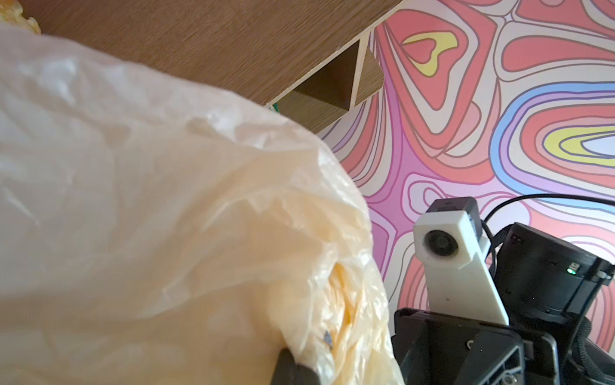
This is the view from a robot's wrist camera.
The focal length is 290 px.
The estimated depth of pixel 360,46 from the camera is 31 cm.
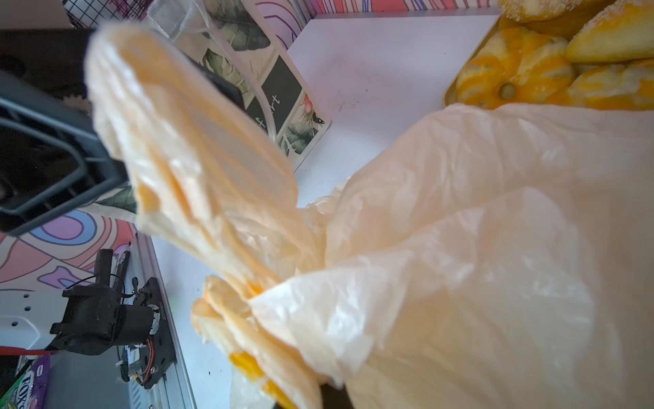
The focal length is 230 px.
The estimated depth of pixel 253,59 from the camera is 30 cm.
